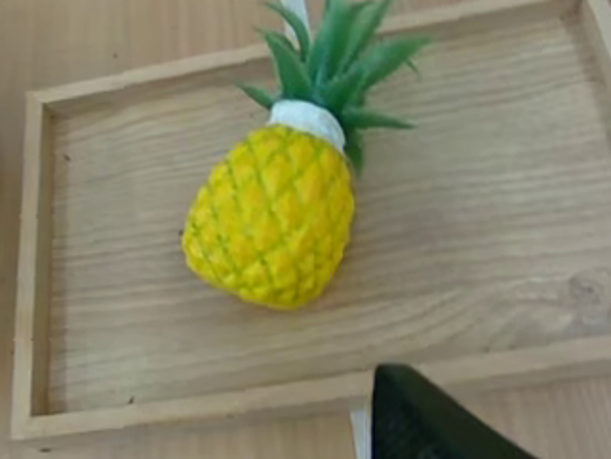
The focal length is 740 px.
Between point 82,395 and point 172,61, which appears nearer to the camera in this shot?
point 82,395

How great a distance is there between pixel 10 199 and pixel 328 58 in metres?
0.17

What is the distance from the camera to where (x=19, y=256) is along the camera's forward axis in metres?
0.31

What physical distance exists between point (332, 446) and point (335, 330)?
0.04 m

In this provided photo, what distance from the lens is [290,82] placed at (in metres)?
0.27

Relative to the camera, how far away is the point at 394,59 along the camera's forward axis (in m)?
0.28

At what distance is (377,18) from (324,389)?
142 millimetres

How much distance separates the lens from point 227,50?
331mm

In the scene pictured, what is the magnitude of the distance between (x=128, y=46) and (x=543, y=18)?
0.654 ft

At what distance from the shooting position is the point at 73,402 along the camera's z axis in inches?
11.59

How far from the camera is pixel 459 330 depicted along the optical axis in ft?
0.93

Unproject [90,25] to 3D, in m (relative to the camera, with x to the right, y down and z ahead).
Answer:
(-0.114, -0.108, 0.381)

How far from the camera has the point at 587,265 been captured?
0.29 meters

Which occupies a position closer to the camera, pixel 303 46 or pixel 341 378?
pixel 341 378

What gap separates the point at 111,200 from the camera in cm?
32.8

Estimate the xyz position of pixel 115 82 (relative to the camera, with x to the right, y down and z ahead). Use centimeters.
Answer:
(-8.8, -6.8, 33.4)

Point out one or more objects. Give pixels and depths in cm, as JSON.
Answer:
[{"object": "pineapple", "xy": [273, 219], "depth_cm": 25.0}, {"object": "tray", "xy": [551, 284], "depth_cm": 28.6}]

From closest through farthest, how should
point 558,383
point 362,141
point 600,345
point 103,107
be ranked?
point 600,345 → point 558,383 → point 362,141 → point 103,107
